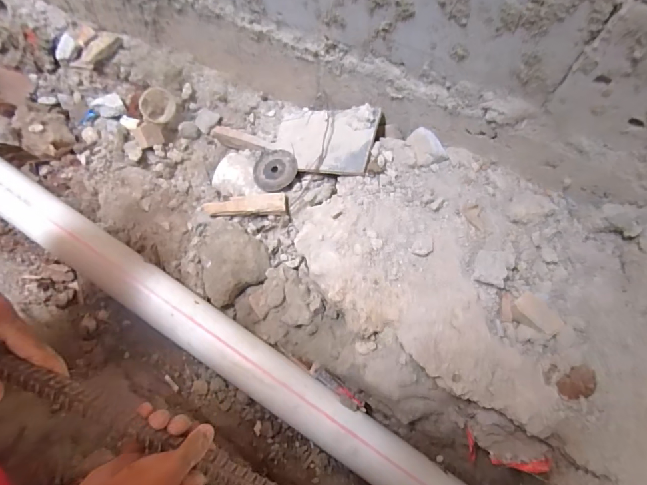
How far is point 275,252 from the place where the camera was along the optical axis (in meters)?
0.714

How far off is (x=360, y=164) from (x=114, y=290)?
492 mm

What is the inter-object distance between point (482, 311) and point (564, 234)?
0.189 metres

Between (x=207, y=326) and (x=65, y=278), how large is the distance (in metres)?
0.338

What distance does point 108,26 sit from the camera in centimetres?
83.5

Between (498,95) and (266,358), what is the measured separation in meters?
0.560

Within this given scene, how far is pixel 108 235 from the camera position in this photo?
2.317 feet

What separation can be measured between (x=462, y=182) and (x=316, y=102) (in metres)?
0.320

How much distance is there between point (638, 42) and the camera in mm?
438

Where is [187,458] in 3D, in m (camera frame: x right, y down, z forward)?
(-0.128, 0.203, 0.353)

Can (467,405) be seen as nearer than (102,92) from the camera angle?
Yes

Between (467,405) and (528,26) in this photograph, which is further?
(467,405)

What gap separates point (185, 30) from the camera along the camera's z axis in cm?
75.7

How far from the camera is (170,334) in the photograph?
2.179 ft

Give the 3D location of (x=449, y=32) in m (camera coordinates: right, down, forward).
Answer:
(0.172, -0.288, 0.529)

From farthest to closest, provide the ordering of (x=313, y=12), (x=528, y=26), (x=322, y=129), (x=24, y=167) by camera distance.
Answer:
(x=24, y=167) > (x=322, y=129) > (x=313, y=12) > (x=528, y=26)

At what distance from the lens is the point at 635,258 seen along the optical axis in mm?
590

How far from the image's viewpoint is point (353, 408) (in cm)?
65.1

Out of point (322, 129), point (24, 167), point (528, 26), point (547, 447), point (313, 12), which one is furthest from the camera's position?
point (24, 167)

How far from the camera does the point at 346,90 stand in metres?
0.698

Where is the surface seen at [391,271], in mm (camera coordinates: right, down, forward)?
(105, 45, 594)

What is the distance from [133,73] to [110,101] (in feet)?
0.261

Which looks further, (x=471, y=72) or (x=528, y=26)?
(x=471, y=72)
